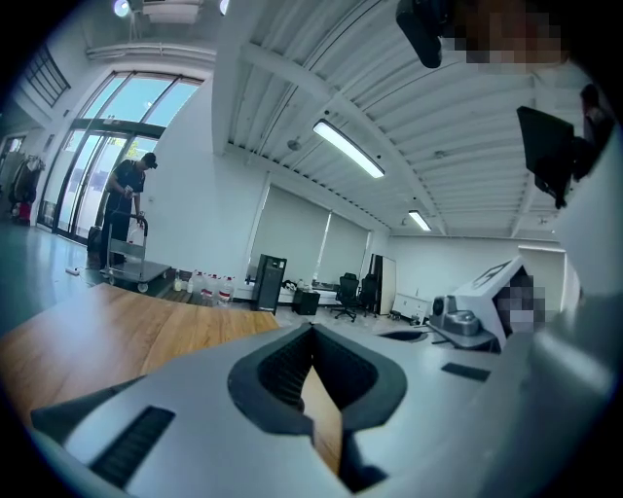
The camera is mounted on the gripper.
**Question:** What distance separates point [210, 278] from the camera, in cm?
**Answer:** 224.1 cm.

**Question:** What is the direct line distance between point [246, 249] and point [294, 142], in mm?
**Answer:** 2026 mm.

